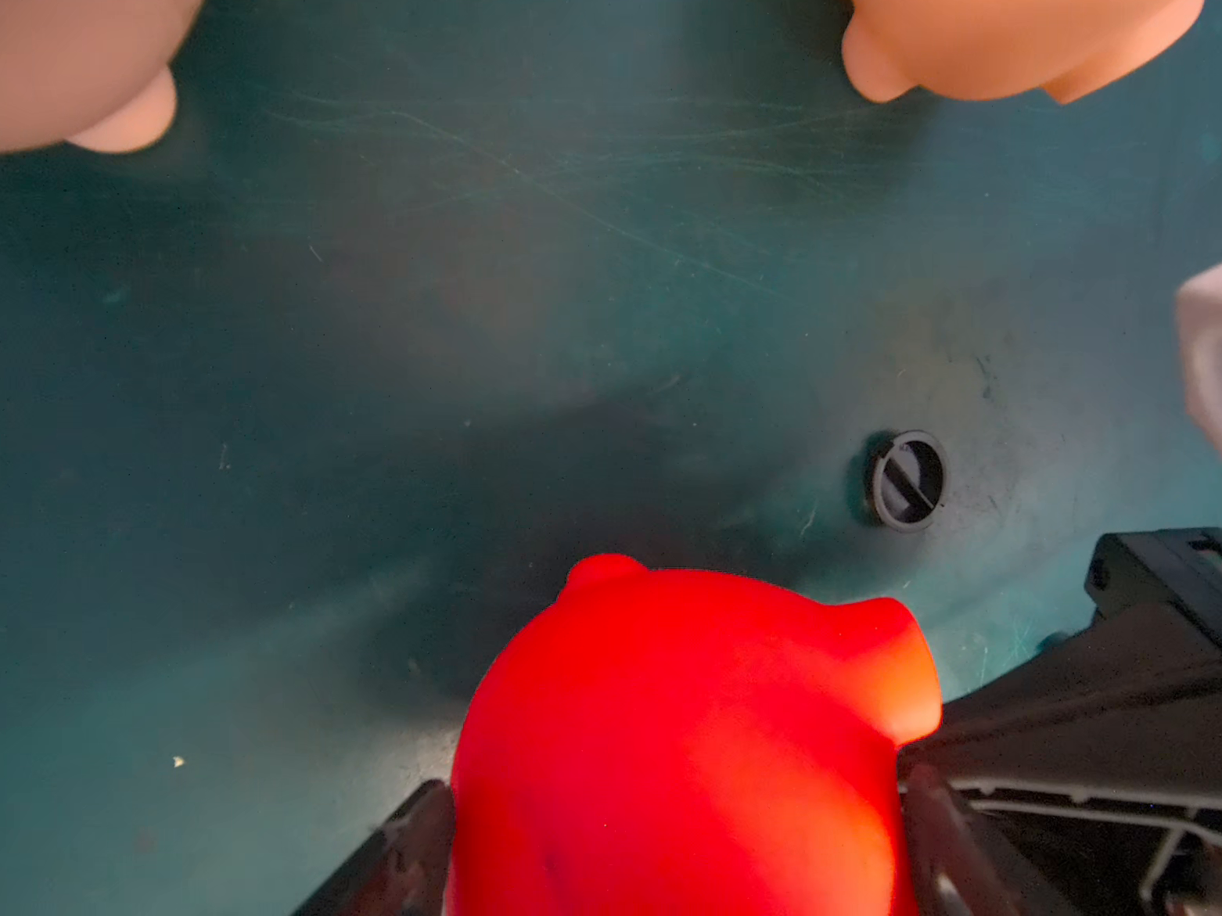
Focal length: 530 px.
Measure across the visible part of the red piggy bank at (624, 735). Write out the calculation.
Actual span ≈ 8.3 cm
Edge pixels: (461, 735), (923, 735)
Span in the image = 923 - 461 = 462 px
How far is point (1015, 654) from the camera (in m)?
0.23
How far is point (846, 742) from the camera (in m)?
0.09
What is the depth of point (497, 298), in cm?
14.3
